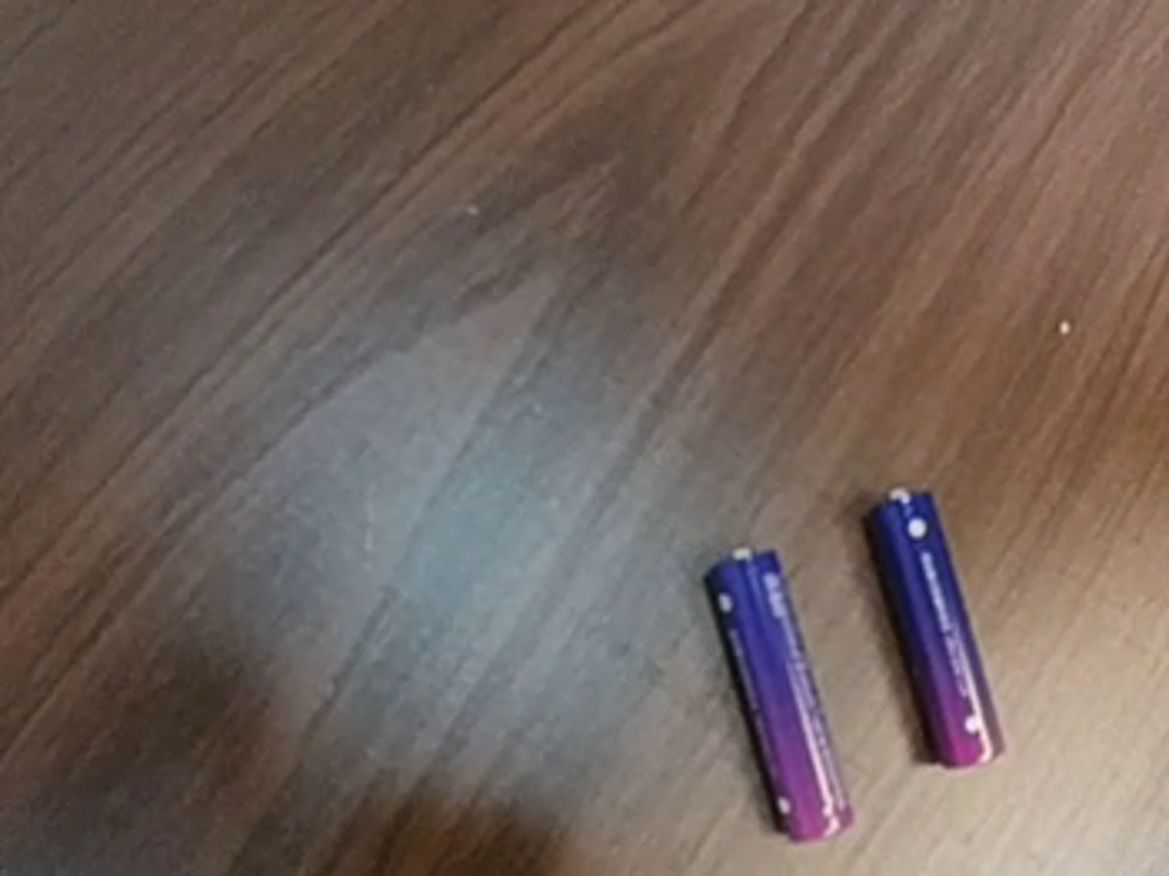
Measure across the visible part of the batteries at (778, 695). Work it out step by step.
True span ≈ 4.3 cm
Edges: (737, 551), (819, 836)
Span in the image = √((819 − 737)² + (836 − 551)²) = 297 px
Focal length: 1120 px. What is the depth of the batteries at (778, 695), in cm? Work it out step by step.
Depth = focal length × true span / span in the image = 1120 × 4.3 / 297 = 16.2 cm
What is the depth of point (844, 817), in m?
0.157
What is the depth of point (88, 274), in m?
0.159
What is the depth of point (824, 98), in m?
0.192
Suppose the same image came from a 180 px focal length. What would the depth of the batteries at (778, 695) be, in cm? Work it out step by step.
Depth = focal length × true span / span in the image = 180 × 4.3 / 297 = 2.6 cm
